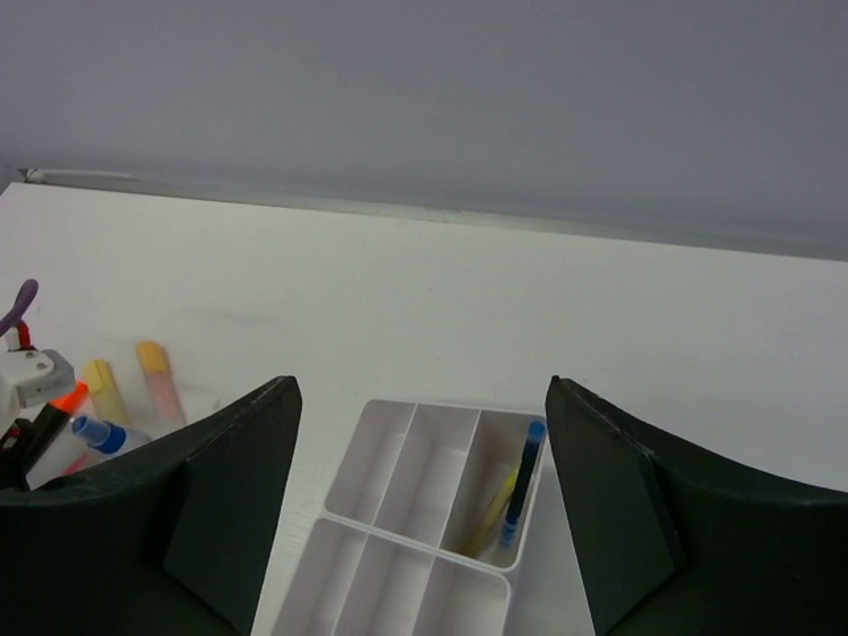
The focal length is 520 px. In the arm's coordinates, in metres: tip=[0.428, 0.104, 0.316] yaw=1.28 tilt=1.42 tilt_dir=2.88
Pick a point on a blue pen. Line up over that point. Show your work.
Blue pen: at (508, 542)
Where the gripper would land: (477, 544)
Offset right in the picture ~ 0.023 m
Offset up in the picture ~ 0.001 m
Picture right, in the arm's axes = (cos(yaw), sin(yaw)) = (cos(1.28), sin(1.28)) = (0.287, 0.958)
Picture up, in the arm's axes = (-sin(yaw), cos(yaw)) = (-0.958, 0.287)
Move = offset right * picture right + offset up * picture up = 0.023 * (0.287, 0.958) + 0.001 * (-0.958, 0.287) = (0.006, 0.022) m
Goal = tip + move = (0.428, 0.104) + (0.006, 0.022) = (0.434, 0.126) m
Length of the move = sqrt(0.006**2 + 0.022**2) = 0.023 m
Lined up before moving (within 0.02 m)? 0.023 >= 0.02, so no
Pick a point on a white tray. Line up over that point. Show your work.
White tray: at (380, 570)
Where the gripper would land: (477, 544)
Offset right in the picture ~ -0.072 m
Offset up in the picture ~ -0.017 m
Picture right, in the arm's axes = (cos(yaw), sin(yaw)) = (cos(1.28), sin(1.28)) = (0.287, 0.958)
Picture up, in the arm's axes = (-sin(yaw), cos(yaw)) = (-0.958, 0.287)
Move = offset right * picture right + offset up * picture up = -0.072 * (0.287, 0.958) + (-0.017) * (-0.958, 0.287) = (-0.004, -0.074) m
Goal = tip + move = (0.428, 0.104) + (-0.004, -0.074) = (0.424, 0.030) m
Length of the move = sqrt((-0.004)**2 + (-0.074)**2) = 0.074 m
Lined up before moving (within 0.02 m)? 0.074 >= 0.02, so no
